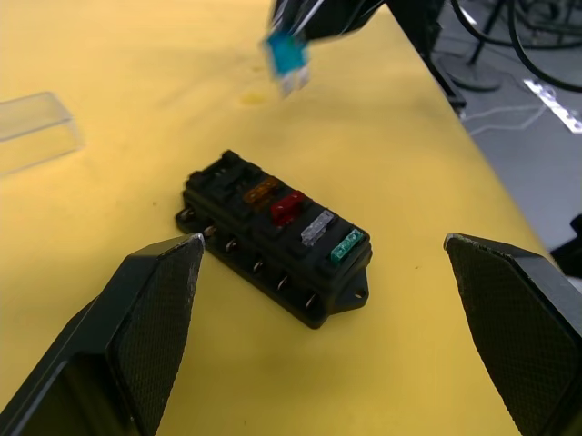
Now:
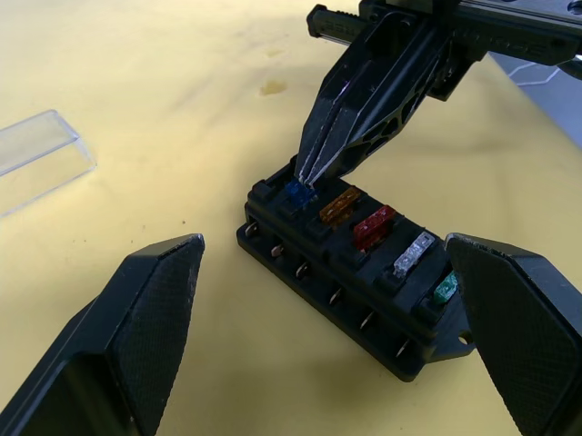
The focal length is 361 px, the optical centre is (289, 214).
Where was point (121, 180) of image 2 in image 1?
[103, 159]
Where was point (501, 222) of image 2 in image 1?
[416, 223]
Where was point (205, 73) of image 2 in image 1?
[188, 77]
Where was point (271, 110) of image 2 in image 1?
[241, 115]
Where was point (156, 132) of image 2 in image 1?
[139, 123]
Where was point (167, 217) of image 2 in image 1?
[140, 193]
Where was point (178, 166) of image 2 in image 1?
[154, 153]
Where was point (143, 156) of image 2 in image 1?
[125, 142]
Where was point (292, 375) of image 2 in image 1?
[226, 322]
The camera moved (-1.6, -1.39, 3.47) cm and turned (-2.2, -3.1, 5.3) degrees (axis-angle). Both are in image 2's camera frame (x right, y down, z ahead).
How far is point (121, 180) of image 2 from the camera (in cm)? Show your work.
Same point in image 1: (103, 159)
Lens distortion: small
Without the rotation = (103, 159) rotated by (2.2, 3.1, -5.3) degrees = (121, 163)
Disparity in y = 163 - 180 = -17 px
Pixels from centre = 163 - 214 = -51 px
Depth = (focal length * move down - pixels from centre * move ahead) / disparity = (361 * (-1.39) - (-51) * 3.47) / (-17) = (-501.79 - (-176.97)) / (-17) = -324.82 / (-17) = 19.1 cm
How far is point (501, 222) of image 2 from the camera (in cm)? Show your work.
Same point in image 1: (416, 223)
Lens distortion: small
Without the rotation = (416, 223) rotated by (2.2, 3.1, -5.3) degrees = (438, 196)
Disparity in x = 438 - 501 = -63 px
Pixels from centre = 438 - 289 = 149 px
Depth = (focal length * move right - pixels from centre * move ahead) / disparity = (361 * (-1.6) - 149 * 3.47) / (-63) = (-577.6 - 517.03) / (-63) = -1094.63 / (-63) = 17.4 cm
